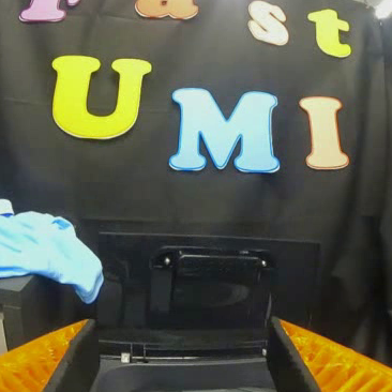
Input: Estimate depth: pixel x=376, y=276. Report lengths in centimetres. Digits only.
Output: 109.4
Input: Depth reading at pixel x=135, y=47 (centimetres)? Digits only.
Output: 104.8
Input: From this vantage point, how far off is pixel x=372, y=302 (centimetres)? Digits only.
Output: 110.3
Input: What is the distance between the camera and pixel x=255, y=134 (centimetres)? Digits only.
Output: 108.4
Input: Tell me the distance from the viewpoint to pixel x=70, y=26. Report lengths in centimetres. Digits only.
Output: 100.5
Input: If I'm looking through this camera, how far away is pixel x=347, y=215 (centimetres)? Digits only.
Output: 114.8
